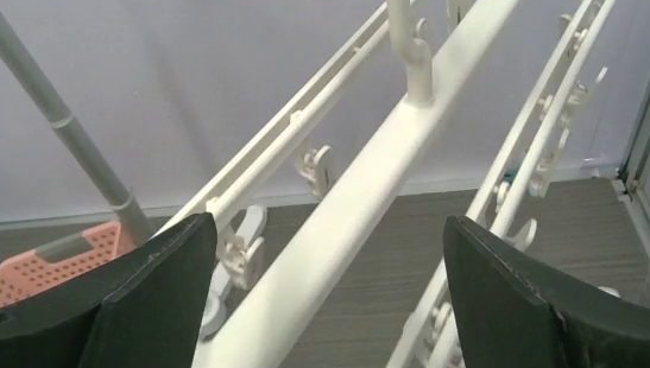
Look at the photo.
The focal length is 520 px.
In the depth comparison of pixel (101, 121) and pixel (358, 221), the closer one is pixel (358, 221).
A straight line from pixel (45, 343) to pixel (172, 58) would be 66.3cm long.
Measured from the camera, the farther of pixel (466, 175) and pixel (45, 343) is pixel (466, 175).
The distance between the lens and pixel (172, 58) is 68.0cm.
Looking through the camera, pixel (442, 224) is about 76.4cm away.
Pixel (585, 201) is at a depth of 75.4cm.
